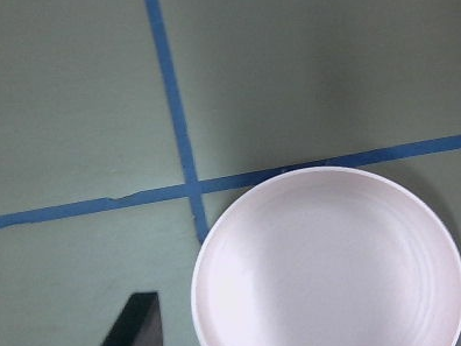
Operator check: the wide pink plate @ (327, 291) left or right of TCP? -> Right, as far as I can tell.
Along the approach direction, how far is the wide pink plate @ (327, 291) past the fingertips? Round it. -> 9 in.
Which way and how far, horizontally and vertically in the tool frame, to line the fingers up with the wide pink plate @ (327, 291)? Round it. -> You'd move 1 in right and 4 in down.
